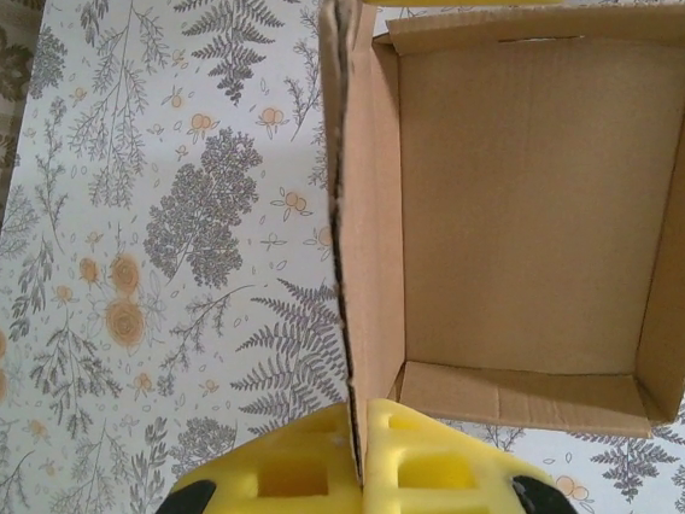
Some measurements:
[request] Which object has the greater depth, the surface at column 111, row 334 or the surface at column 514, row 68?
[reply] surface at column 111, row 334
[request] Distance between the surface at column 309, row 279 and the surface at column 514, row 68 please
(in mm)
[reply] 192
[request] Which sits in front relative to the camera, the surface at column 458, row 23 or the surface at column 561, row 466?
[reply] surface at column 458, row 23
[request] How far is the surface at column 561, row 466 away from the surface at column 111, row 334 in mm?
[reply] 362
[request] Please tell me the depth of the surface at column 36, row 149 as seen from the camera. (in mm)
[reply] 412
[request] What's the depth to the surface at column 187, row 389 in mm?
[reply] 386
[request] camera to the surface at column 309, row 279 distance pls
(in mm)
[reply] 339
